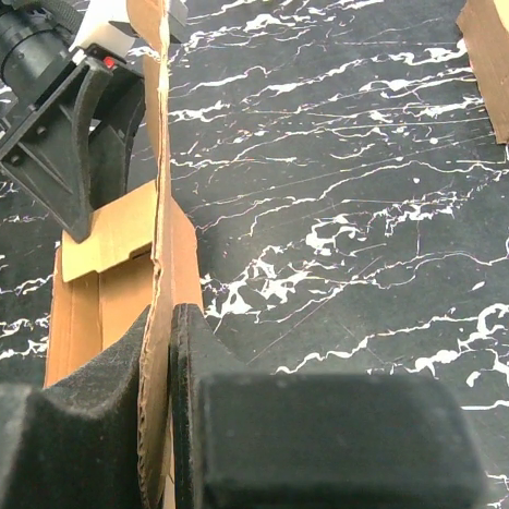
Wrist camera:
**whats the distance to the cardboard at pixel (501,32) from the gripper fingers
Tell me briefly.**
Around 409 mm to the cardboard at pixel (501,32).

